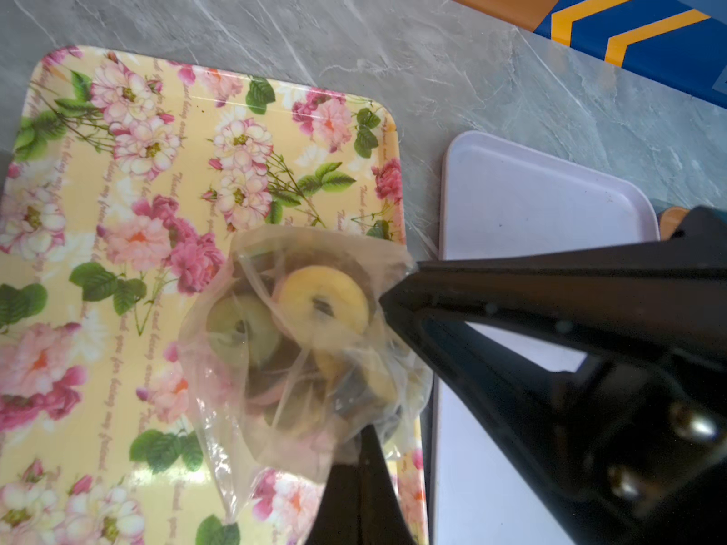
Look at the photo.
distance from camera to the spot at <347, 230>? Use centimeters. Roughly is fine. About 21 cm from the camera.
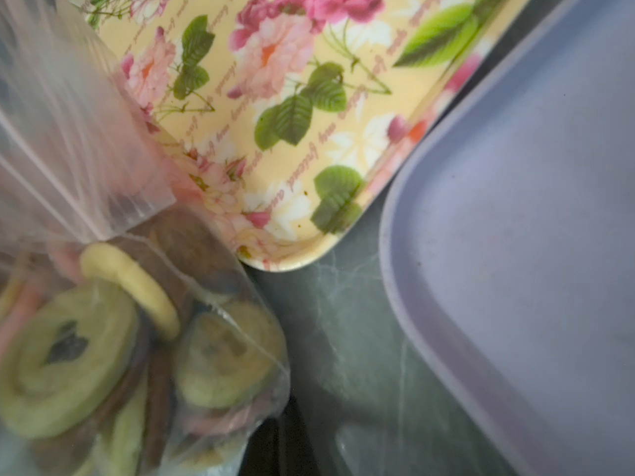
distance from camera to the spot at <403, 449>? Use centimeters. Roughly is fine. About 9 cm from the camera.
